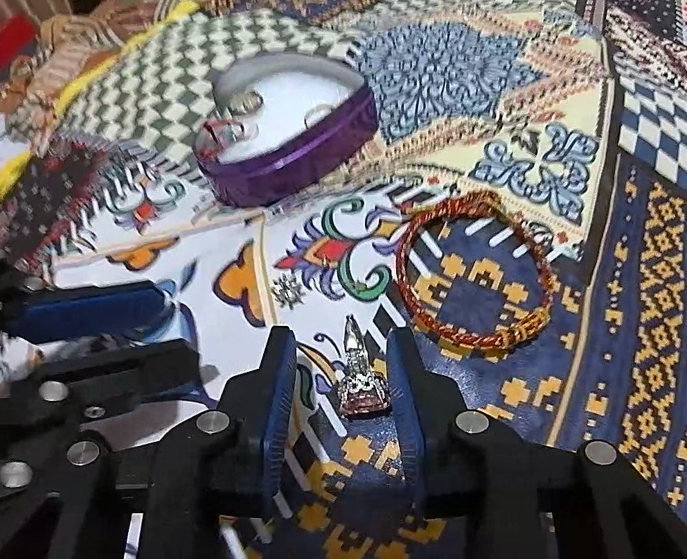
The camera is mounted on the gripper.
The distance between the camera and the little silver charm at x=290, y=293 comes out to 6.0 inches.
The spot at x=634, y=107 is at a depth of 7.0 inches.
The little silver charm at x=290, y=293 lies at a distance from the spot at x=127, y=446 of about 3.2 inches.
In this photo, of the spot at x=68, y=376 and the spot at x=127, y=446, the one closer to the camera is the spot at x=68, y=376.
The spot at x=667, y=342 and the spot at x=417, y=535 sit about 4.5 inches from each other.
The distance from the camera to the spot at x=652, y=214 is 6.3 inches.
